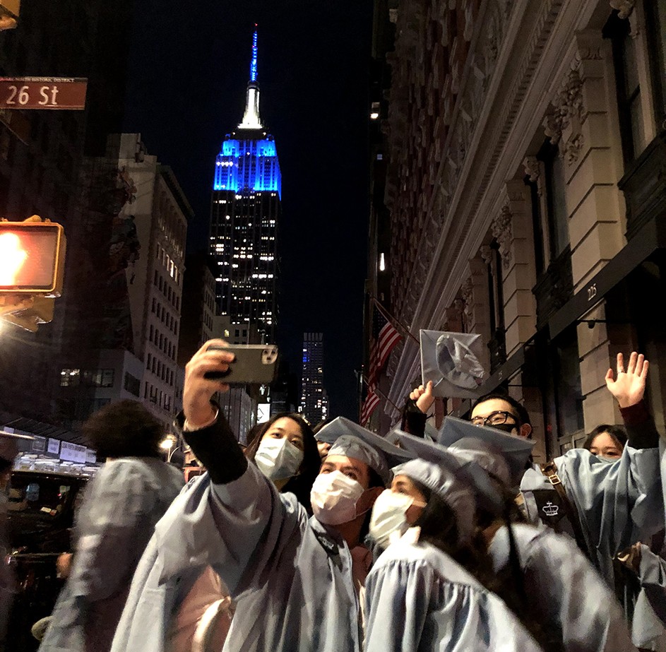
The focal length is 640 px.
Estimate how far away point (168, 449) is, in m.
4.434
